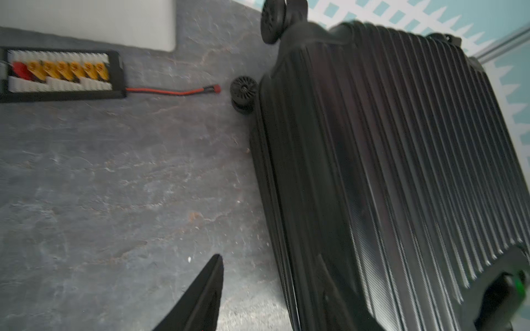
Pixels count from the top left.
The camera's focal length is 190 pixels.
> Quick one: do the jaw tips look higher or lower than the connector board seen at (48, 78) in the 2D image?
lower
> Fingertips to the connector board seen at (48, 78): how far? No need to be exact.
about 37 centimeters
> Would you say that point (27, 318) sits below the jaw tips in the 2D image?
yes
